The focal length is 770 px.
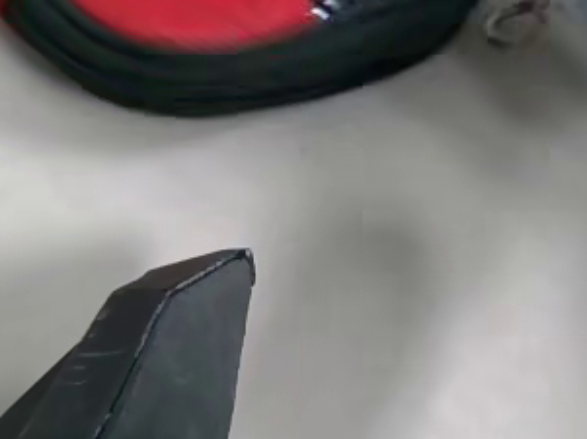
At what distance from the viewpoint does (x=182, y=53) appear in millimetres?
141

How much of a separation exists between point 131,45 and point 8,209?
0.111ft

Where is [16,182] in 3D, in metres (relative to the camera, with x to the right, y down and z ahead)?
(-0.045, -0.006, 0.135)

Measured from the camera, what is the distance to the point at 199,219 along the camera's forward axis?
0.470ft

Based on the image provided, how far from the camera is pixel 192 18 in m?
0.145

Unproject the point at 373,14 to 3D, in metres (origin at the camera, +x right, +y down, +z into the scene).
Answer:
(0.017, -0.044, 0.161)

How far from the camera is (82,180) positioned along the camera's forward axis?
0.457 feet

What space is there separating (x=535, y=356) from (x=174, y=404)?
99 mm

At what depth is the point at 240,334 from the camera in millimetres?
104

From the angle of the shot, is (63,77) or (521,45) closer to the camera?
(63,77)

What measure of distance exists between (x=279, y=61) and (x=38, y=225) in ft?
0.176

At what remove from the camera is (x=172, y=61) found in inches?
5.53

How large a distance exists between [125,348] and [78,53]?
80mm

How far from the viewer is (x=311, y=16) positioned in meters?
0.154

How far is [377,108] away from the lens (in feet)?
0.577

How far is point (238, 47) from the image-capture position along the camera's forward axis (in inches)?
5.77

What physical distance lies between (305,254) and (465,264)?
0.037 m

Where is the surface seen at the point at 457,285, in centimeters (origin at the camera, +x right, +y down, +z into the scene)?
(3.4, 1.4, 15.9)

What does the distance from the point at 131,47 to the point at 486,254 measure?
8.4 centimetres
